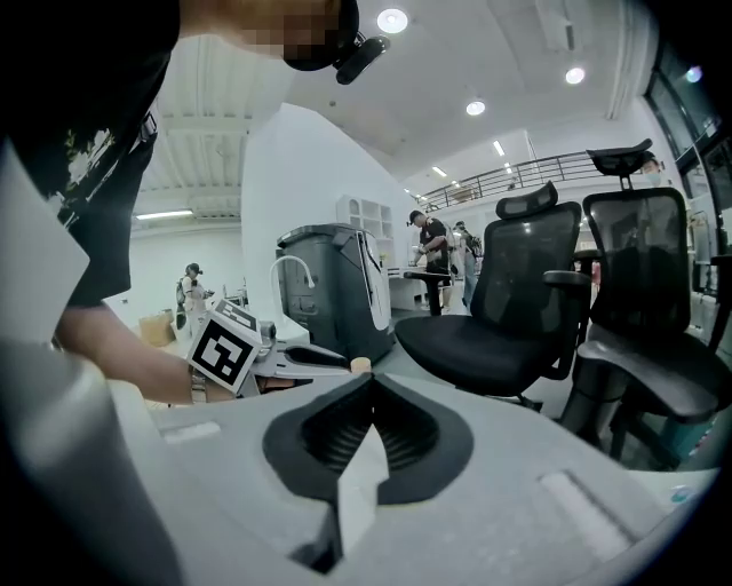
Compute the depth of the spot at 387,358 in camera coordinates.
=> 1.407 m or so.
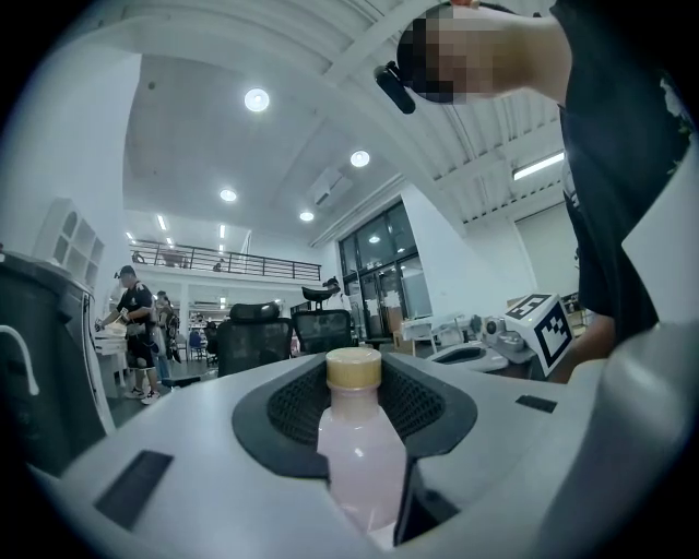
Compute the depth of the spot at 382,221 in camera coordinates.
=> 5.901 m or so.
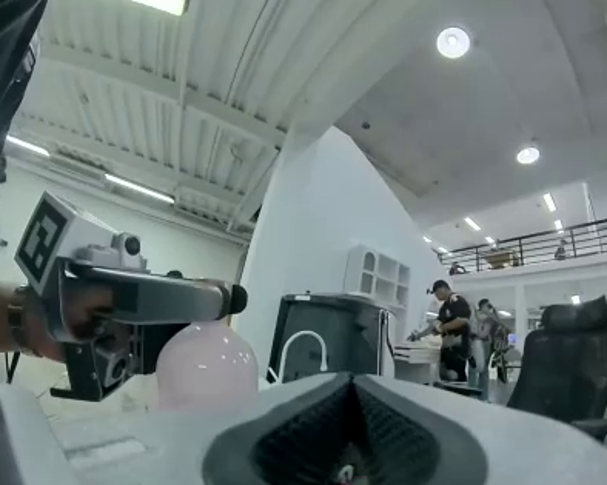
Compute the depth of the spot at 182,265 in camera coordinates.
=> 4.491 m or so.
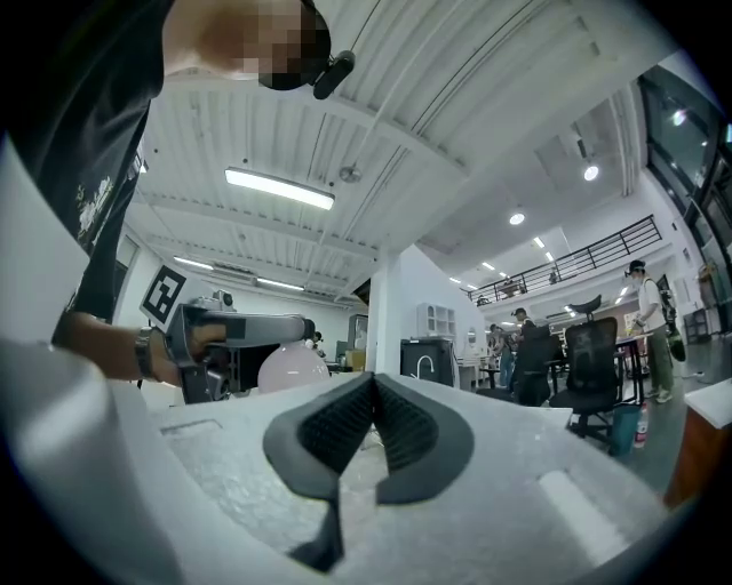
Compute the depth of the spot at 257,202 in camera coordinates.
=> 2.099 m or so.
